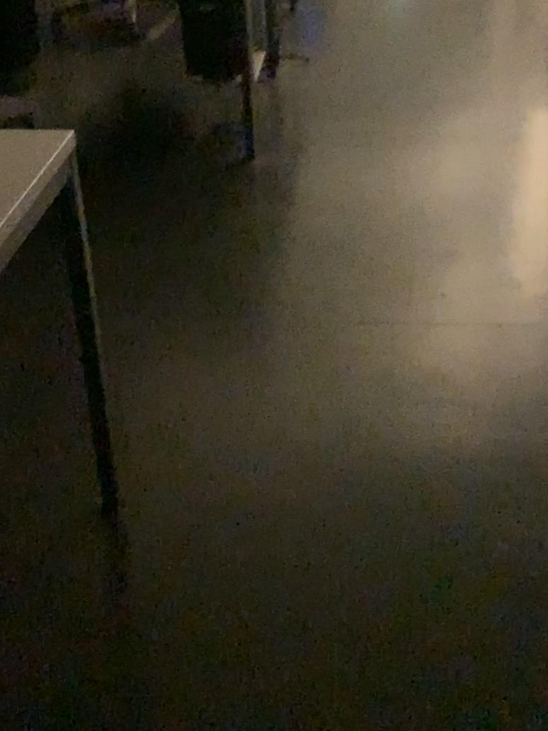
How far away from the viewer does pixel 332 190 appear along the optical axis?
323cm

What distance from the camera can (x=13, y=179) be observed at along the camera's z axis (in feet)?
5.26

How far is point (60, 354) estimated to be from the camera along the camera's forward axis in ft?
8.47

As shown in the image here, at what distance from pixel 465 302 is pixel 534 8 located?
94.5 inches

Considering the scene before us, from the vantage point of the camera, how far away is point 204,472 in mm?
2205

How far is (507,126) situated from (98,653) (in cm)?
234

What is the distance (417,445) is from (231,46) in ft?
5.77

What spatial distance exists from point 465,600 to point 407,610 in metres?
0.10

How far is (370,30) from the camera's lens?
4.42m

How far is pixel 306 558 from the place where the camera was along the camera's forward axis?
2.00 m

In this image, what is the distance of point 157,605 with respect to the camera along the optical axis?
76.0 inches

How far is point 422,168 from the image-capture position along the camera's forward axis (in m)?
3.32

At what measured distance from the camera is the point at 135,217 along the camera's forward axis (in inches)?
124

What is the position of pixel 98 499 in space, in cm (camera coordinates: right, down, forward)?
(-33, 25, 215)

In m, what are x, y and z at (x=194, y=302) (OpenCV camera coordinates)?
(-0.19, -0.15, 2.74)

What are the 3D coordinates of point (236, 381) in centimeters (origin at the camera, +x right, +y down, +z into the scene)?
(-8, 3, 245)
